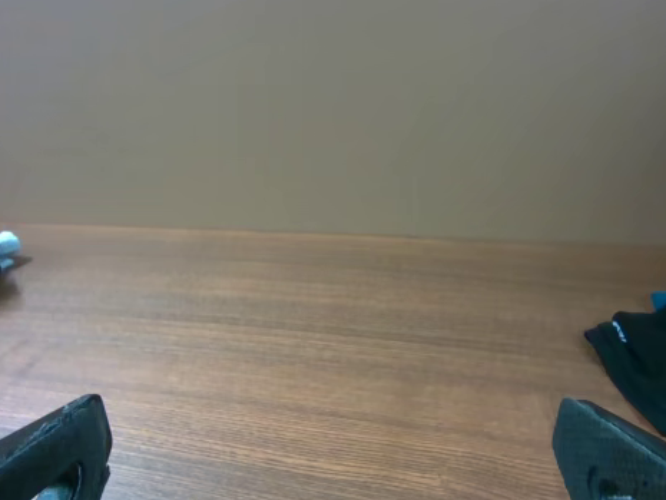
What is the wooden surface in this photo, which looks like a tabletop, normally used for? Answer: A tabletop is normally used for putting things on or working at.
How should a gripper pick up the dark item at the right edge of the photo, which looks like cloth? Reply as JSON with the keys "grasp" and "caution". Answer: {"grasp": "Move right until the whole item is in view, then pinch a raised fold or edge from above", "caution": "Close gently and avoid pressing the fingertips hard into the tabletop"}
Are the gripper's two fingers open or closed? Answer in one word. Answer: Open
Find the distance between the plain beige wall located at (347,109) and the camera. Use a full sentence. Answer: The distance between the lens and the plain beige wall located at (347,109) is 570 mm.
